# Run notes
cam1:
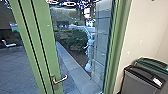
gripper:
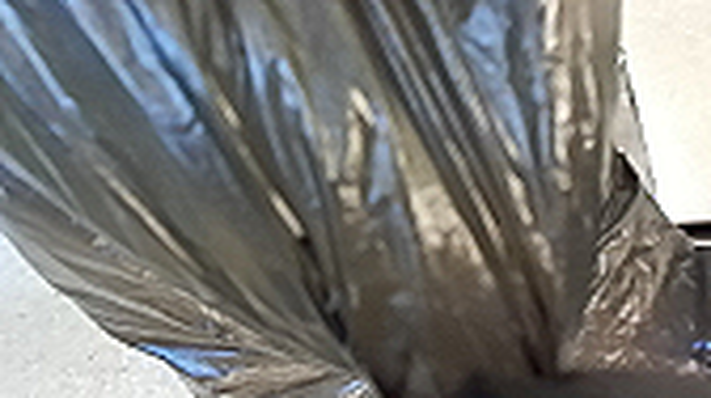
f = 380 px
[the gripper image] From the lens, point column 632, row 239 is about 13.0 centimeters away.
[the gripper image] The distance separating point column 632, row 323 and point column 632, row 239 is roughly 2.9 centimeters.
